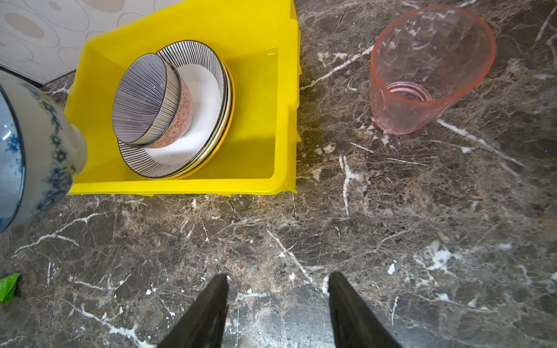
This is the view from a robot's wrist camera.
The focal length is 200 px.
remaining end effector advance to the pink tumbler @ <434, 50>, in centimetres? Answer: Close to 15.8 cm.
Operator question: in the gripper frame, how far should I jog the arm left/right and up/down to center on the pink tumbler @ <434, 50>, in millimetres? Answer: Move the gripper 155 mm to the right and 102 mm up.
